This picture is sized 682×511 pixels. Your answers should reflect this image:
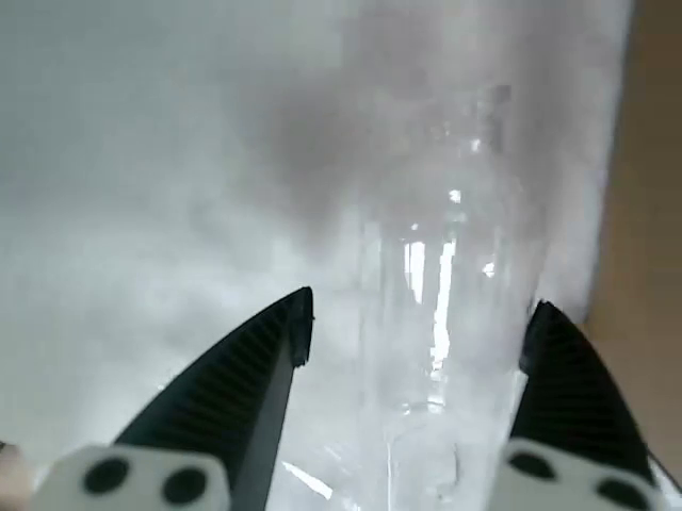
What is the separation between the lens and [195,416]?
0.09 m

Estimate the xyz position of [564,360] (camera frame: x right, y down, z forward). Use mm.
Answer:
(46, 23, 104)

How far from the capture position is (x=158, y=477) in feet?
0.24

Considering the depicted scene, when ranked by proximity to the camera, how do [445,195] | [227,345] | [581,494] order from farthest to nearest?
1. [445,195]
2. [227,345]
3. [581,494]

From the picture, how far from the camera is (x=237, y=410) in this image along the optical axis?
9.3 cm

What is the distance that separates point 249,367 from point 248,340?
0.40 inches

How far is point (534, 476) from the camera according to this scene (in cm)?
7.4

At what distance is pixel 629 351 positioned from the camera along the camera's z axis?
0.548ft

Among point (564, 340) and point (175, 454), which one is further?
point (564, 340)

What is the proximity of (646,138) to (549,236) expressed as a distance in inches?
1.55

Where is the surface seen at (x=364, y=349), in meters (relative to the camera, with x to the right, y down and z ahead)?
(0.005, 0.034, 0.174)

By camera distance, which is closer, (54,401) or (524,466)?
(524,466)

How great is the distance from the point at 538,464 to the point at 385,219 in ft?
0.30

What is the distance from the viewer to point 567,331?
0.372 feet

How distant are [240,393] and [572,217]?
0.392 ft

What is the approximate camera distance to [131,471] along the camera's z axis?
7.3 centimetres

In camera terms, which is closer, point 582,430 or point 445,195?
point 582,430

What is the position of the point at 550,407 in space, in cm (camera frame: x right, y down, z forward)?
(3.8, 2.8, 9.0)

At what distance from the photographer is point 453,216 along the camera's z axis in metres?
0.15

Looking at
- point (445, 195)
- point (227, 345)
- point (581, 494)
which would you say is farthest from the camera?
point (445, 195)

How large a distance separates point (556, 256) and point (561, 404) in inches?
3.25

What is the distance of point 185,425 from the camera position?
0.09 meters

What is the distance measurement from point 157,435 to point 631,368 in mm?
157
